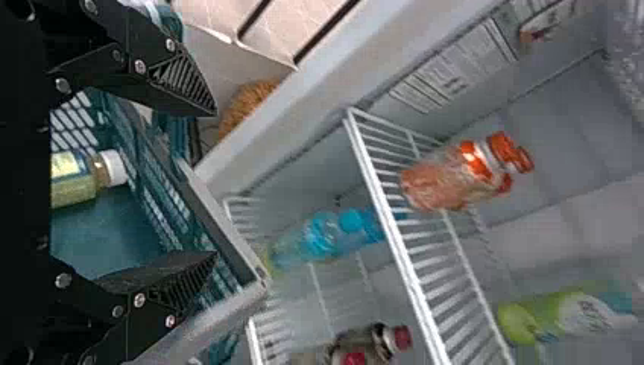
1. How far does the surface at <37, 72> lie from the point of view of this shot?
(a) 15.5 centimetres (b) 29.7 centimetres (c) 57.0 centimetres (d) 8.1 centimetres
(d)
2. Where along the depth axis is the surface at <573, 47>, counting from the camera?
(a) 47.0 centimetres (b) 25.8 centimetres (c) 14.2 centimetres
(a)
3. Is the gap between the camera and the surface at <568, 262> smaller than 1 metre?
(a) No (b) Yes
(b)
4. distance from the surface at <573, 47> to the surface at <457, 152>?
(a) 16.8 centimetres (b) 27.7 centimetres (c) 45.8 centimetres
(b)
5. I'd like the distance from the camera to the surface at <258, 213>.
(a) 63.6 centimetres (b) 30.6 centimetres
(a)
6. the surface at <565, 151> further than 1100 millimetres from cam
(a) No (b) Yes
(a)
